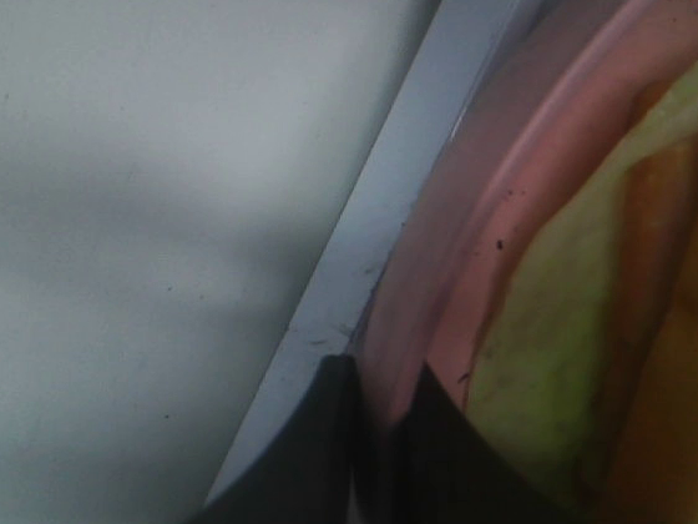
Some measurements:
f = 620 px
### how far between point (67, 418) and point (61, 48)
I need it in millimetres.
Roughly 95 mm.

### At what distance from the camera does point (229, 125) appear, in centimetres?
Roughly 16.5 cm.

